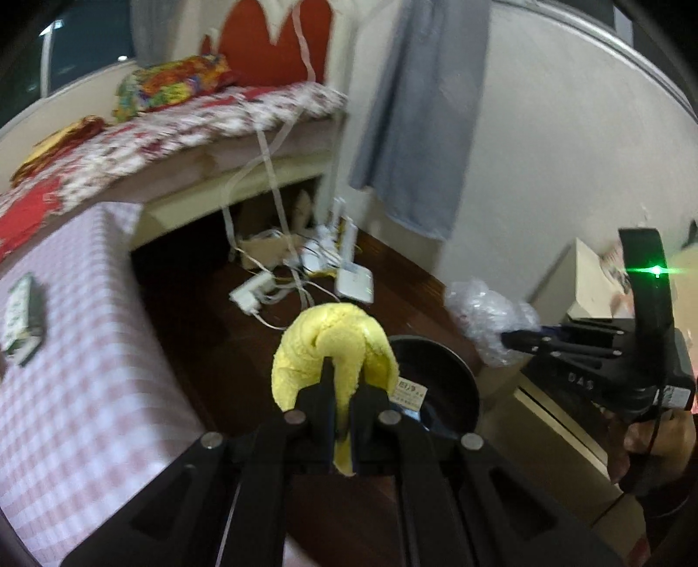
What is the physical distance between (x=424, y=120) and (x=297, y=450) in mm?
554

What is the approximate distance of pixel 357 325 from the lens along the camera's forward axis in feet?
0.395

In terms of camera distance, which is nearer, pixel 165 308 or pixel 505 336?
pixel 505 336

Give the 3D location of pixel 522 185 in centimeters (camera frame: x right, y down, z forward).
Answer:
(43.1, -26.7, 48.7)

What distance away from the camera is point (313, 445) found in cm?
6.7

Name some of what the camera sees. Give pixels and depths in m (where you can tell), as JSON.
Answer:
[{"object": "checked table", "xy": [79, 384]}, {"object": "yellow cloth", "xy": [334, 349], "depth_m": 0.110}, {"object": "bed", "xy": [175, 127], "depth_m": 0.426}, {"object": "green-and-white box", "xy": [20, 319]}, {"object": "dark round bin", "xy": [441, 384], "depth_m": 0.490}]

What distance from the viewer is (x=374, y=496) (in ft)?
1.501

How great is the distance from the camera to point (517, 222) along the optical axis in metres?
0.545

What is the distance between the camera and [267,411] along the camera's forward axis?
56.4 cm

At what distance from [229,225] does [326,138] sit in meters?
0.414

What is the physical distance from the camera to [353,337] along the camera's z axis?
11.3 centimetres

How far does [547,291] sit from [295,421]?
0.720 metres

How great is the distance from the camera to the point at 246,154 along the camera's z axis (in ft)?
1.918

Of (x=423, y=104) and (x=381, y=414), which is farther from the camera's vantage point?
(x=423, y=104)

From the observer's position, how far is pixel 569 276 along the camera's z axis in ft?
1.547

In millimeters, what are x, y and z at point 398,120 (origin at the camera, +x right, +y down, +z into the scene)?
(123, -382, 477)

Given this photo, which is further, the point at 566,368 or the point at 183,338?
the point at 183,338

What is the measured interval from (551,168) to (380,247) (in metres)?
0.633
